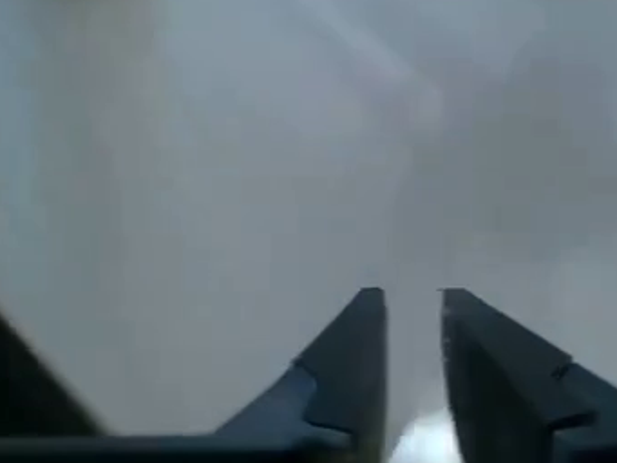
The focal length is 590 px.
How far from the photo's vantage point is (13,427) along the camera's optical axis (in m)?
0.280

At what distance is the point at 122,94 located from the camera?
9.16 inches

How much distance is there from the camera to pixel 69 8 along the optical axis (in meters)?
0.233

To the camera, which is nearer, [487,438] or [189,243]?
[487,438]

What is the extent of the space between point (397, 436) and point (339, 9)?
154 mm

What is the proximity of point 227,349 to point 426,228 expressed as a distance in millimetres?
96

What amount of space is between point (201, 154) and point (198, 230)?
3.0 cm

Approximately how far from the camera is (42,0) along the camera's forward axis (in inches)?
9.34

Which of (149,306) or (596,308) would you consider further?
(149,306)

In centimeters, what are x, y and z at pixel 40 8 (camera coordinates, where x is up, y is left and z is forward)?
(8.8, 10.5, 23.8)

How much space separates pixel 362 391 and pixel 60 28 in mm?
220

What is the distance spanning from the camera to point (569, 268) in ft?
0.597

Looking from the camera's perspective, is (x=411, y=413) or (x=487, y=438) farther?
(x=411, y=413)

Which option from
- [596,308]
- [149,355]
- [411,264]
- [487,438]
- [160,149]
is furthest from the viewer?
[149,355]

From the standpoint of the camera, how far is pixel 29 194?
0.262m

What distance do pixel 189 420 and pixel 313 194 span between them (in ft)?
0.379

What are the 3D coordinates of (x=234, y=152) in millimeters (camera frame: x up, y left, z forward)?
(29, 27, 219)

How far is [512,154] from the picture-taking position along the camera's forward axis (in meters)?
0.181

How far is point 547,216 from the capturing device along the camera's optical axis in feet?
0.594

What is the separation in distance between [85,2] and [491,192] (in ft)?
0.551

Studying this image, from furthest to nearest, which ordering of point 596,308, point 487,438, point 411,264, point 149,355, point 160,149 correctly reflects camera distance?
point 149,355, point 160,149, point 411,264, point 596,308, point 487,438

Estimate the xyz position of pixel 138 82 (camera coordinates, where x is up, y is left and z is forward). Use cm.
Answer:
(5.7, 6.4, 22.8)

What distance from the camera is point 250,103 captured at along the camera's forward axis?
8.36 inches
